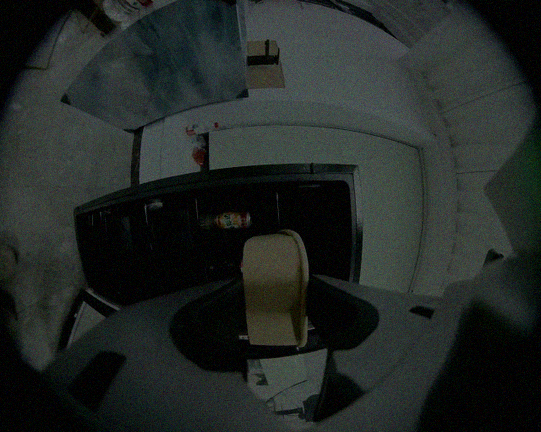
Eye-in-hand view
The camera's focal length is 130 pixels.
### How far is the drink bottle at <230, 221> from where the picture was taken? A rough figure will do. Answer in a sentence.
The distance from the camera to the drink bottle at <230, 221> is 43cm.

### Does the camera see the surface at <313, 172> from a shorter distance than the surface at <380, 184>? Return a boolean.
true

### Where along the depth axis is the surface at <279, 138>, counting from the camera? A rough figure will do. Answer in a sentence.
The scene depth at the surface at <279, 138> is 77cm.

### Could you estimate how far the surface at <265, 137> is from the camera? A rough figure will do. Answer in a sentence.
In this image, the depth of the surface at <265, 137> is roughly 76cm.

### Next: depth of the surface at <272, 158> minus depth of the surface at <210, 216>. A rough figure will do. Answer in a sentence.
With the surface at <210, 216> set to zero depth, the surface at <272, 158> sits at 35cm.

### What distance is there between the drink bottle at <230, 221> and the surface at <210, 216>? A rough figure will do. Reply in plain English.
Straight-line distance, the drink bottle at <230, 221> to the surface at <210, 216>: 8cm.

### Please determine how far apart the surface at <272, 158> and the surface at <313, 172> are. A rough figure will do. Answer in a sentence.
In the real scene, the surface at <272, 158> and the surface at <313, 172> are separated by 62cm, point to point.

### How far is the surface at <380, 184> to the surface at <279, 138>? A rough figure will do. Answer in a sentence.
Measured point to point, the surface at <380, 184> and the surface at <279, 138> are 90cm apart.

